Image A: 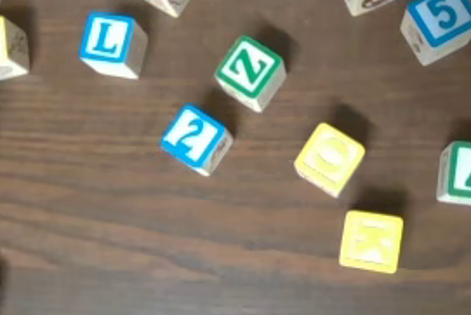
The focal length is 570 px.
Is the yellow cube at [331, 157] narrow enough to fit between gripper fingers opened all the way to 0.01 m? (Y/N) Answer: N
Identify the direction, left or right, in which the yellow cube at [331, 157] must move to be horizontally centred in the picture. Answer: left
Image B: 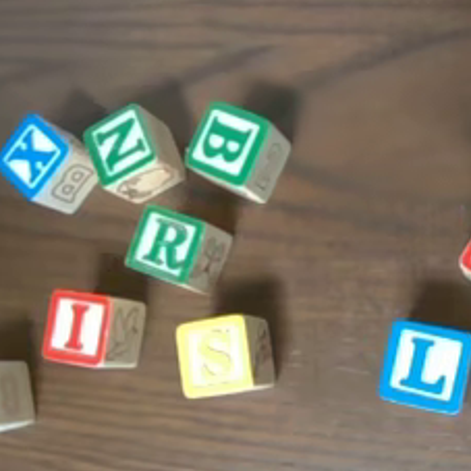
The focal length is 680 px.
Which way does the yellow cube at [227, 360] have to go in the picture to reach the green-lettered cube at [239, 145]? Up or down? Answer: up
